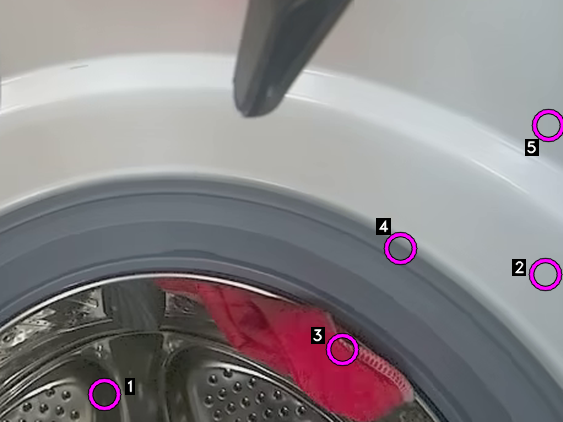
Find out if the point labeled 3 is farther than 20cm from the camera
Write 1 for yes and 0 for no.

1

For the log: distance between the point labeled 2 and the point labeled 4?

Just about 6.2cm.

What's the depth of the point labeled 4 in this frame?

Maybe 31.5cm.

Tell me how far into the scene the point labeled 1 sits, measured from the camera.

Estimated at 54.1cm.

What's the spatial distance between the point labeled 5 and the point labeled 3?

Best guess: 15.5cm.

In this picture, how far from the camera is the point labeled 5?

I'd estimate 34.2cm.

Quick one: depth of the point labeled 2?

Maybe 31.1cm.

